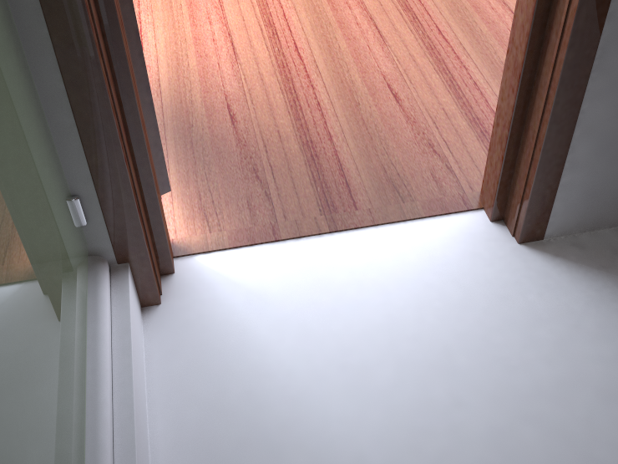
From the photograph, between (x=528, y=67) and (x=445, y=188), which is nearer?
(x=528, y=67)

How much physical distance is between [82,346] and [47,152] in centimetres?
29

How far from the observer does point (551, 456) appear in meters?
1.21

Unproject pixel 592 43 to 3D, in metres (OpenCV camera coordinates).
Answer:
(0.48, -0.32, 1.23)

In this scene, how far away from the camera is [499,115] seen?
4.82ft

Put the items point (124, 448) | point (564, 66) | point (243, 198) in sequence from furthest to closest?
point (243, 198)
point (564, 66)
point (124, 448)

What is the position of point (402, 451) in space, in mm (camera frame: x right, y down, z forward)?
(156, 364, 1227)

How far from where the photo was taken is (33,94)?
106 centimetres

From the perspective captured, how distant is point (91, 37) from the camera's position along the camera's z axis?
3.46 ft

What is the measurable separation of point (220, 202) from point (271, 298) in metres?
0.30

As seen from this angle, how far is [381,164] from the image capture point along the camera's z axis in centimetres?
175

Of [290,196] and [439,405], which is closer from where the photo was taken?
[439,405]

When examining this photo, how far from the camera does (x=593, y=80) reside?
1.29 m

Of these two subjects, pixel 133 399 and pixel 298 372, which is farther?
pixel 298 372

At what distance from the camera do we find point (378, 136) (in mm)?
1827

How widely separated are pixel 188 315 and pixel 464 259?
0.57 m

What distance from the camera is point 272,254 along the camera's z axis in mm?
1555

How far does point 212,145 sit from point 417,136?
0.50 meters

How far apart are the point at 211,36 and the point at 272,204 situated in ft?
2.50

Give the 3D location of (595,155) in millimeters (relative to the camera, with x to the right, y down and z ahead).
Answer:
(558, -150, 1423)

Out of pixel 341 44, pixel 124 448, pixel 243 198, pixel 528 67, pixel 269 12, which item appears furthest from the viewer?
pixel 269 12

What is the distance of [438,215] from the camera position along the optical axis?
1.63 metres

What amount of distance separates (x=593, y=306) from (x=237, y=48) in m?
1.23
